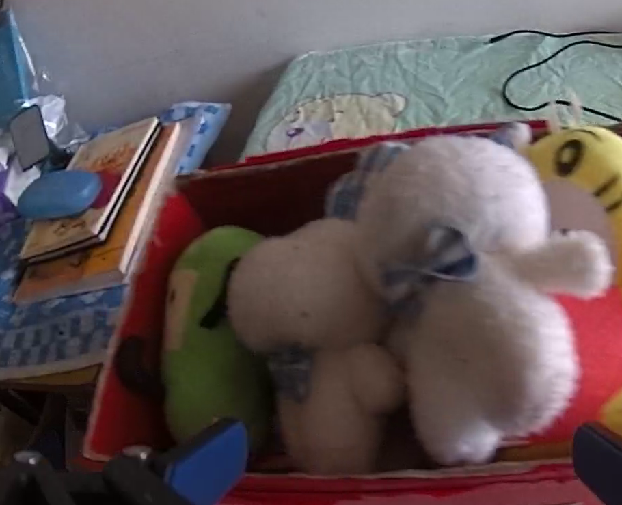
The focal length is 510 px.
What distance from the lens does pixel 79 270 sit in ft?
1.688

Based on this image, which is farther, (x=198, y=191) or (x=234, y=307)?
(x=198, y=191)

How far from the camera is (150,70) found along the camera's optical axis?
0.737 m

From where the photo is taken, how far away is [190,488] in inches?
4.07

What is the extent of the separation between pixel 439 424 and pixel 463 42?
1.837 ft

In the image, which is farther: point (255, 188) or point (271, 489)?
point (255, 188)

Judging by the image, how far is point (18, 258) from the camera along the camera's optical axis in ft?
1.941

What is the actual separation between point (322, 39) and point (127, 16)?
29.8 centimetres

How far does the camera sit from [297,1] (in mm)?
623

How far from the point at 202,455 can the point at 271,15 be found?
648 millimetres

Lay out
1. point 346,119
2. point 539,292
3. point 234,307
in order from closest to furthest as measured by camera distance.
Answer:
1. point 539,292
2. point 234,307
3. point 346,119

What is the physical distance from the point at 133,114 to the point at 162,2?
0.215 m

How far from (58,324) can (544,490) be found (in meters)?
0.482

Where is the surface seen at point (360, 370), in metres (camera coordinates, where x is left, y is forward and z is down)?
(-0.020, 0.202, 0.048)

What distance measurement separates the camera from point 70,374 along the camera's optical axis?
45.1 cm

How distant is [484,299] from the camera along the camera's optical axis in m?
0.157

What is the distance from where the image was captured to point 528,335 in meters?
0.142

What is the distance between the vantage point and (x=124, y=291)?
481 mm

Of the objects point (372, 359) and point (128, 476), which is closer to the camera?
point (128, 476)

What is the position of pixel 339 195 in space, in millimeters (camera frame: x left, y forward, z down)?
(-15, 272, -31)

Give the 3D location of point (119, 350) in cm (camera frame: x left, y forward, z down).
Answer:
(10.1, 24.8, 4.7)

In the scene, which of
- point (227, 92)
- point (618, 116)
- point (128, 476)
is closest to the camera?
point (128, 476)

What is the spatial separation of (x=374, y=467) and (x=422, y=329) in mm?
68
